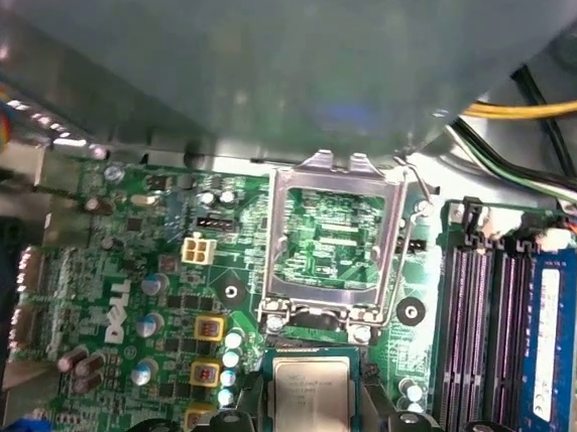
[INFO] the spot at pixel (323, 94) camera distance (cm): 10.1
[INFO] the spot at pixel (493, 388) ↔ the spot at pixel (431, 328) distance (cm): 3.2
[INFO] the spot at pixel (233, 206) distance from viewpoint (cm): 16.6
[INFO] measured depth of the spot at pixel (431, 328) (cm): 16.4
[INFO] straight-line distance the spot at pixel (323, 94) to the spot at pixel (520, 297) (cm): 12.0
